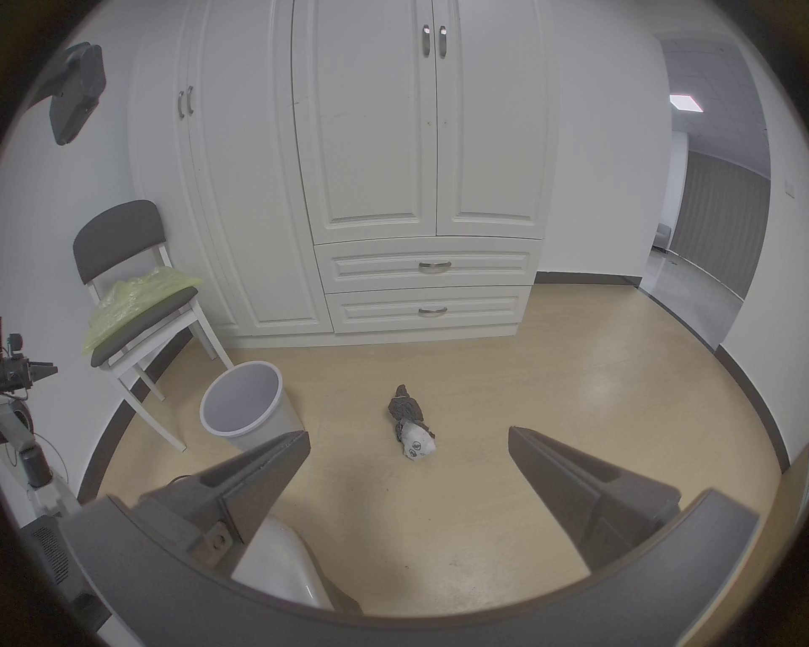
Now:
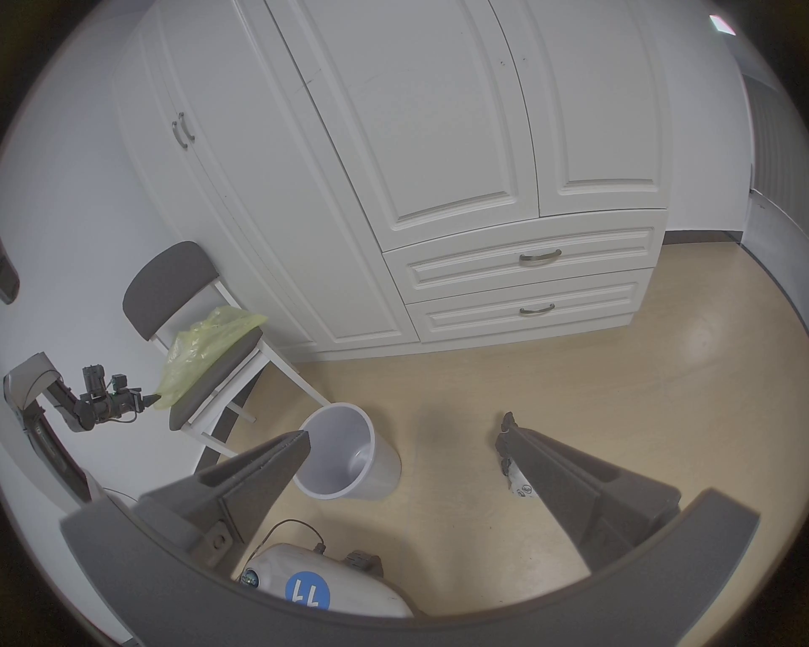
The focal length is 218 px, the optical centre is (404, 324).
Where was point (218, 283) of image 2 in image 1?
[162, 248]
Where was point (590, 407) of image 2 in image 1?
[475, 390]
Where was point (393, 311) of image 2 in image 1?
[314, 299]
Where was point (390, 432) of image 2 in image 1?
[298, 408]
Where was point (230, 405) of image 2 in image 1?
[143, 375]
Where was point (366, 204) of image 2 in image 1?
[310, 204]
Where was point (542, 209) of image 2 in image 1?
[438, 229]
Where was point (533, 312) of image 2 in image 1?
[429, 312]
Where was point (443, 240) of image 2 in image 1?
[362, 242]
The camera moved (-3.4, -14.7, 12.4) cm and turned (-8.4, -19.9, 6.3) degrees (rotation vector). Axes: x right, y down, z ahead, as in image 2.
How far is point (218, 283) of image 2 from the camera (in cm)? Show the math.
In image 1: (162, 248)
Lens distortion: too large to triangulate
Depth by eye ≈ 67.3 cm
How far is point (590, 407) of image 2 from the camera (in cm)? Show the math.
In image 1: (475, 390)
Lens distortion: too large to triangulate
Depth by eye ≈ 48.7 cm
